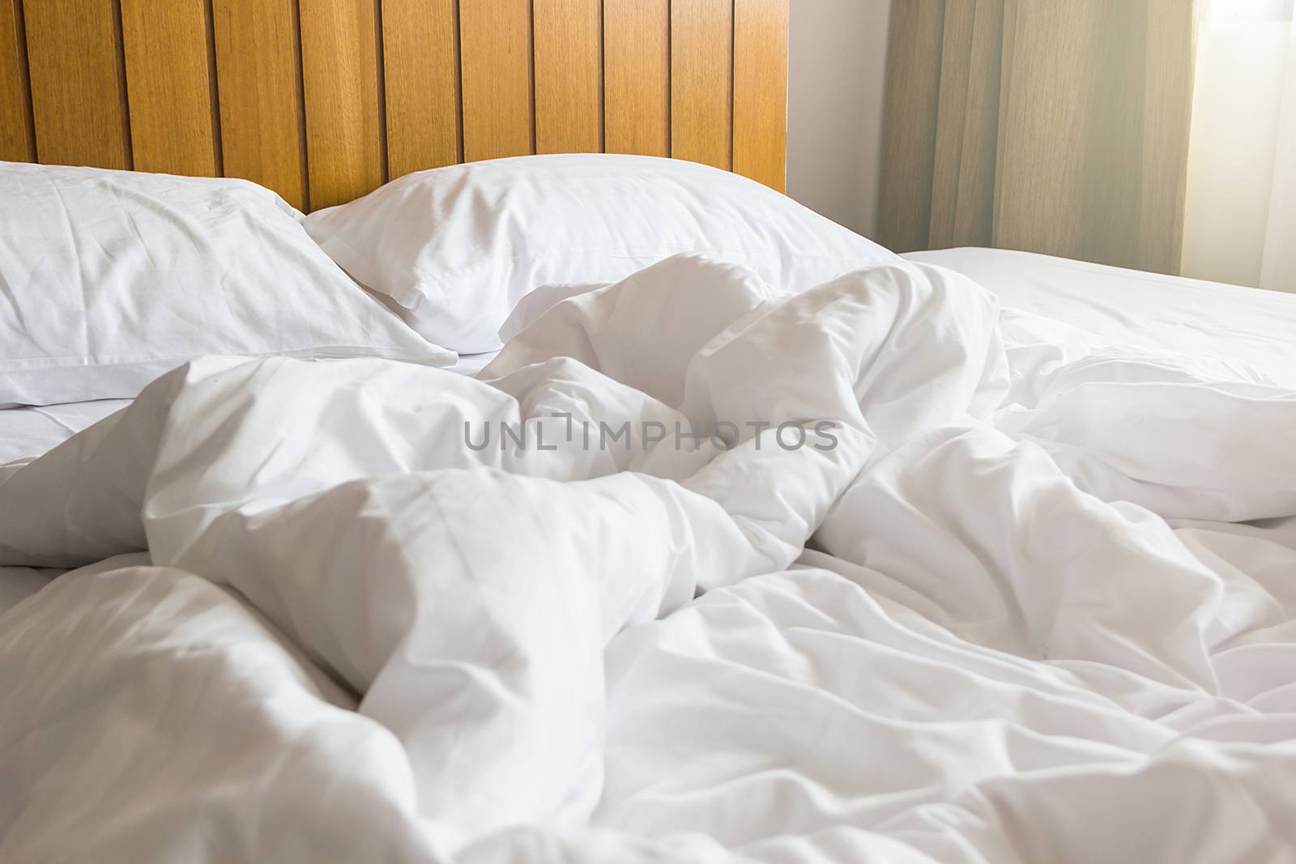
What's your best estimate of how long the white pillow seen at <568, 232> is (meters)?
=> 0.63
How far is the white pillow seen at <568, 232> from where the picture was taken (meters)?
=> 1.66
